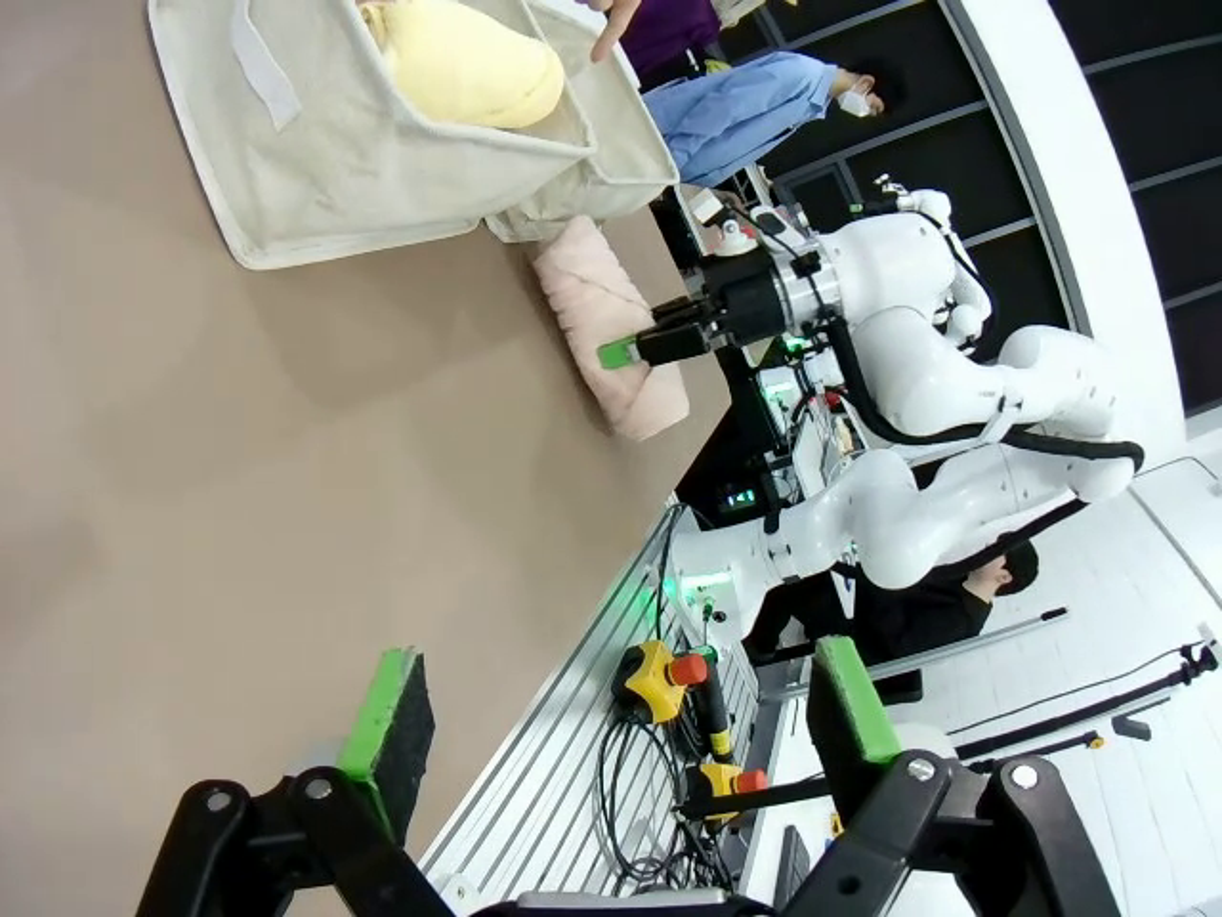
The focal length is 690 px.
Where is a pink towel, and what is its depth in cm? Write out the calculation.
Position in the image: (608, 325)
Edge pixels: (562, 232), (658, 432)
Size in the image = √((658 − 562)² + (432 − 232)²) = 222 px
Physical size ≈ 20.8 cm
Distance from the camera = focal length × physical size ÷ size in the image = 690 × 20.8 ÷ 222 = 64.6 cm
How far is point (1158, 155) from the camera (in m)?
2.856
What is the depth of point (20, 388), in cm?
20.7
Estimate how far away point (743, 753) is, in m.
1.092
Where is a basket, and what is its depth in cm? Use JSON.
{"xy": [327, 161], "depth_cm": 30.3}
